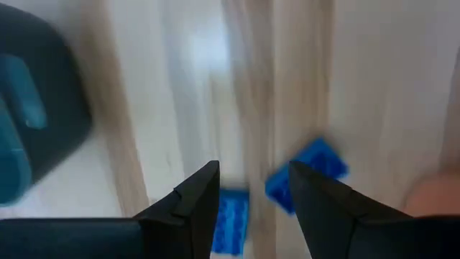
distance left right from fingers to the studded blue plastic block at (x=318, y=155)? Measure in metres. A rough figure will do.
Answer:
right by 0.06 metres
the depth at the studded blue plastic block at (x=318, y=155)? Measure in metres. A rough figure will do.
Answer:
0.18 metres
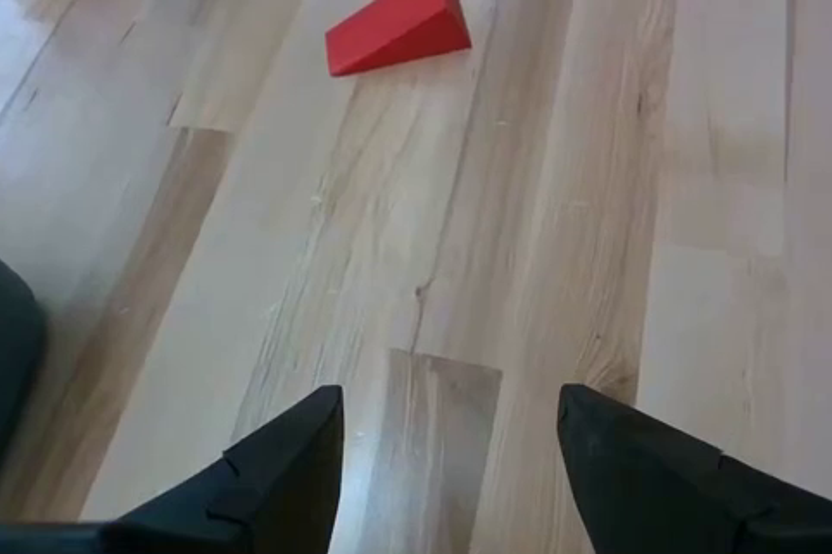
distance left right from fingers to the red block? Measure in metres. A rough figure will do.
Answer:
left by 0.01 metres
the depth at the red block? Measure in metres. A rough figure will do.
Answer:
0.24 metres
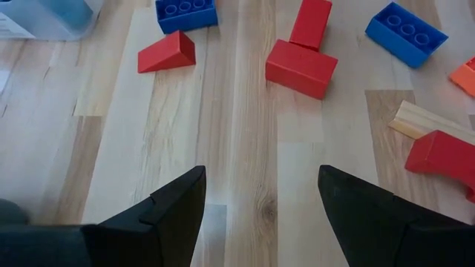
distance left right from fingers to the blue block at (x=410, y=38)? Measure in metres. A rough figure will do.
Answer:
right by 0.16 metres
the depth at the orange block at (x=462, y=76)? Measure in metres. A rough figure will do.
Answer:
0.22 metres
